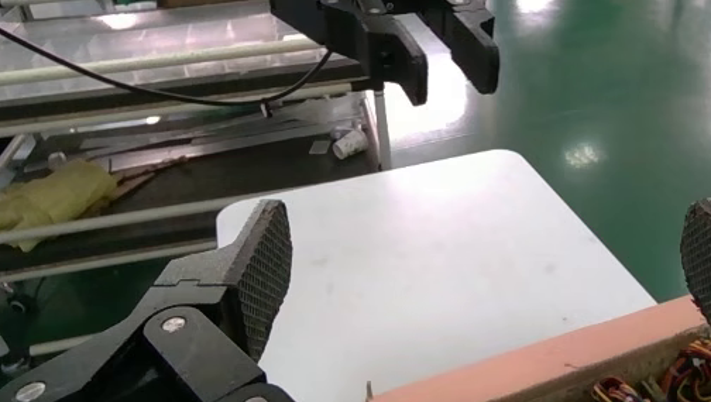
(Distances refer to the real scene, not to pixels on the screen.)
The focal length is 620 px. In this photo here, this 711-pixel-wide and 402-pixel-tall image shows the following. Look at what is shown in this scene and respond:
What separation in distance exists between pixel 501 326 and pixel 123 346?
739 mm

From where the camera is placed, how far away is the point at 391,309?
84.1cm

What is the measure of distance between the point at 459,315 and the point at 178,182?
40.58 inches

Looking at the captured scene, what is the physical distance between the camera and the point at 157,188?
163.8 cm

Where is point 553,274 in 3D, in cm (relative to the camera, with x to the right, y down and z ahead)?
(28.6, 10.6, 85.9)

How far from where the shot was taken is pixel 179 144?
5.870ft

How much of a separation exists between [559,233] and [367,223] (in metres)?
0.30

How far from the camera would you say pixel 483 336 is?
782 millimetres

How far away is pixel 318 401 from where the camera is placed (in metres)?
0.73

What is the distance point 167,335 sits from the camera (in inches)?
4.12

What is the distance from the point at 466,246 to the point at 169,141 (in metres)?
1.13

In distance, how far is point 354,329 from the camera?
82.0 cm

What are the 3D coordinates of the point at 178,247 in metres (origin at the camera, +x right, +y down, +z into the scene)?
(-0.381, 0.101, 1.422)

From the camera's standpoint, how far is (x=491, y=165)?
1095 mm

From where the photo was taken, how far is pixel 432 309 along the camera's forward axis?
83.2 centimetres

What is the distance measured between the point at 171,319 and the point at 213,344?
0.01 m

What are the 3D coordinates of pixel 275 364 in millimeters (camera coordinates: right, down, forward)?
(-95, 202, 788)
